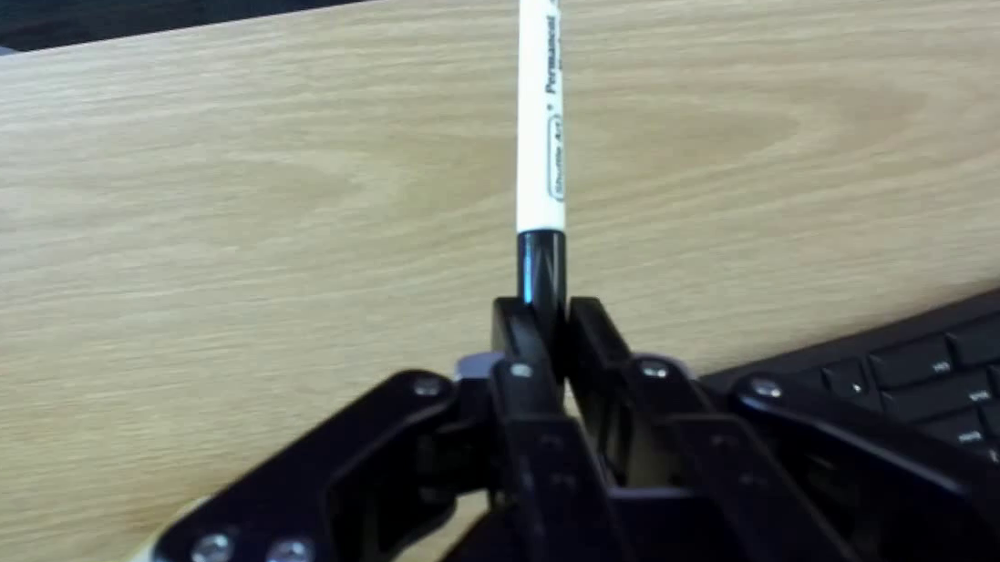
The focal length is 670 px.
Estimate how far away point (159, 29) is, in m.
1.11
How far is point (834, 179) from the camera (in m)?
0.34
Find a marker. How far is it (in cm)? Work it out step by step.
Location: (539, 20)
Endpoints: (517, 142), (563, 141)
Size in pixels = sqrt((563 - 517)**2 + (142 - 141)**2) = 46 px
Actual size ~ 1.2 cm
Depth = focal length * actual size / size in pixels = 670 * 1.2 / 46 = 17.5 cm
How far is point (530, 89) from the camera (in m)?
0.18
